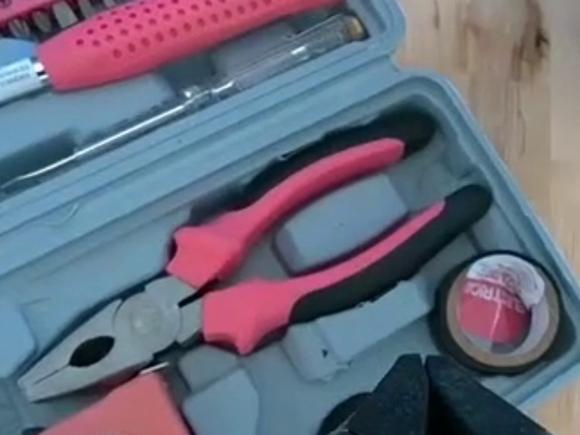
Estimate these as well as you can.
Q1. To lose sight of the tape roll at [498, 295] as quickly as possible by panning, which way should the camera go, right or left?
A1. left

Q2. If an object at the centre and the case at [22, 259] were listed from right to left, would the case at [22, 259] be listed after or before the centre object?
A2. after

